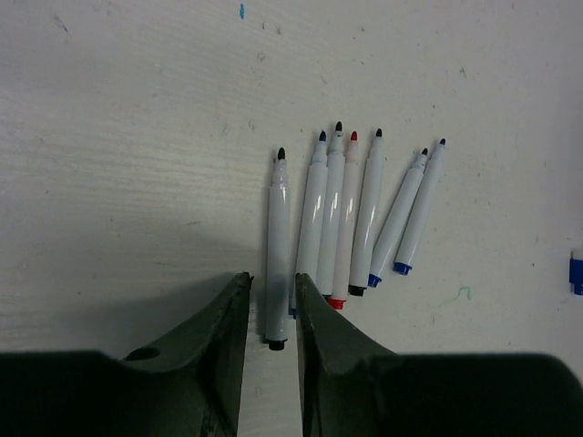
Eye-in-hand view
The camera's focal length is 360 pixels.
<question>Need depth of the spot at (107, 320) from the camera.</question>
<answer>125 mm</answer>
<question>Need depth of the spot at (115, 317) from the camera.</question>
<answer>127 mm</answer>
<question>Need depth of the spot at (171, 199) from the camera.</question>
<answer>136 mm</answer>
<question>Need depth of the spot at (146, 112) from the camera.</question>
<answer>131 mm</answer>
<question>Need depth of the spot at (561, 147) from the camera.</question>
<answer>316 mm</answer>
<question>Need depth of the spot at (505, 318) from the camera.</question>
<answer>269 mm</answer>
